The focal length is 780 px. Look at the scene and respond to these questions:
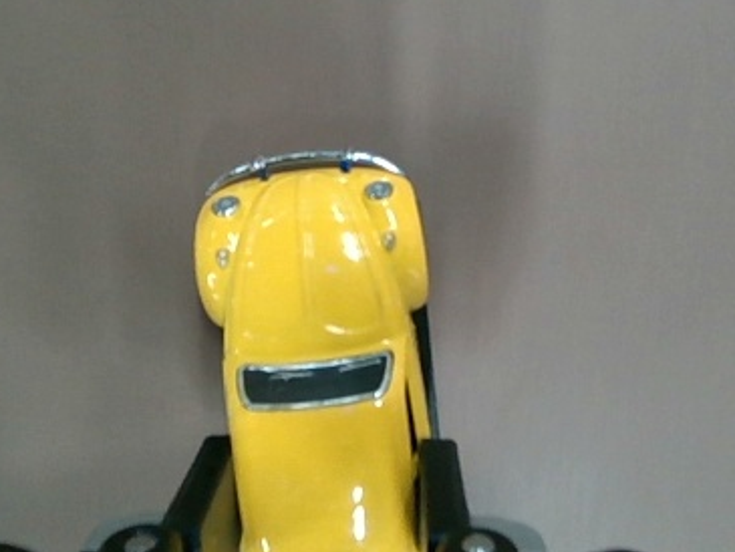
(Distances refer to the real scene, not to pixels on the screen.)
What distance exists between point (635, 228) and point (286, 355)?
82 millimetres

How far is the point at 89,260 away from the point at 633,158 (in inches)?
4.81

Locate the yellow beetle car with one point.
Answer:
[319, 379]

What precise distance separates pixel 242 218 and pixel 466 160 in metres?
0.050

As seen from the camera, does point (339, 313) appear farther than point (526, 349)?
No

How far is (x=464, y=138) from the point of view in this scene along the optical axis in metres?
0.167

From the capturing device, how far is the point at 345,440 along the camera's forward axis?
149 millimetres

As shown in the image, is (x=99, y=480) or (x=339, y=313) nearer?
(x=339, y=313)

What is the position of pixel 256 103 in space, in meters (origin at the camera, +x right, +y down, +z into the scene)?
(-0.024, -0.037, 0.165)

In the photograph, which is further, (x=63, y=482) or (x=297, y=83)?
(x=63, y=482)

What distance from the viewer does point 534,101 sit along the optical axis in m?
0.165

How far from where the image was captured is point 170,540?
12.3 cm

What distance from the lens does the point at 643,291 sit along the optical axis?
175 mm

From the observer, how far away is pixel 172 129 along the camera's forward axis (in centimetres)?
16.7

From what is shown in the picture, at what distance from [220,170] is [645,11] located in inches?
3.84

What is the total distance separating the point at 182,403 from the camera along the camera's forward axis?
0.183 m

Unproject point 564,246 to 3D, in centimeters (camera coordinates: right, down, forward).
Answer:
(4.4, -0.7, 17.3)

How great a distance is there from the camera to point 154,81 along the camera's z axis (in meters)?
0.165
